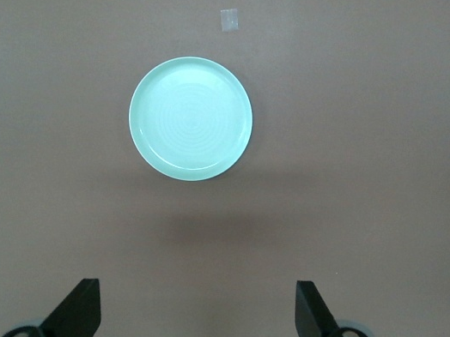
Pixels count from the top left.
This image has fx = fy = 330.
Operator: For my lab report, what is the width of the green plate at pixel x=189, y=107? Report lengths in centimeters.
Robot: 18.4 centimeters.
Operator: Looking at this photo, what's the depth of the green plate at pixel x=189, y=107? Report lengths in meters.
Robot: 0.504 meters.
